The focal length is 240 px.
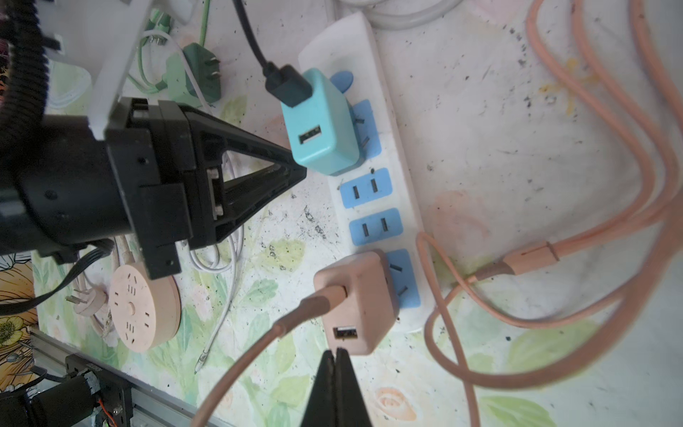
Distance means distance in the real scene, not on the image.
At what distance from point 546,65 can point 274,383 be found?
0.308 metres

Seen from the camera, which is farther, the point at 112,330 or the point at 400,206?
the point at 112,330

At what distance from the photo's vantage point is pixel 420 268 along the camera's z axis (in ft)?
0.477

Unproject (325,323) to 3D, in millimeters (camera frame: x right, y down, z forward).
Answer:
(-4, 45, 119)

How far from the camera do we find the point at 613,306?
0.130 metres

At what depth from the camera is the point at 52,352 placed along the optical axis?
0.488 meters

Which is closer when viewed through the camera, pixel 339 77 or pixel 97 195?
pixel 97 195

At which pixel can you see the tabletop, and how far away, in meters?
(518, 110), 0.141 meters

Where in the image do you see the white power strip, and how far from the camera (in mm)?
(399, 155), 147 mm

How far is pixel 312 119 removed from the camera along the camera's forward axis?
115mm

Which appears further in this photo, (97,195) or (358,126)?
(358,126)

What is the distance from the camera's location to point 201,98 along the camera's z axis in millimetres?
219

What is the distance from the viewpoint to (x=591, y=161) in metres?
0.129

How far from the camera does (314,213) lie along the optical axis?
203 millimetres

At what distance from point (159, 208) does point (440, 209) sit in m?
0.158

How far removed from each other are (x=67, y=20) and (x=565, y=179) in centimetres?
23.9

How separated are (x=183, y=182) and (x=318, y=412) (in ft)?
0.353

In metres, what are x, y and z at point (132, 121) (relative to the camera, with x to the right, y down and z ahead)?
(-0.085, -0.041, 0.101)

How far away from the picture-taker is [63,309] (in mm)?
447
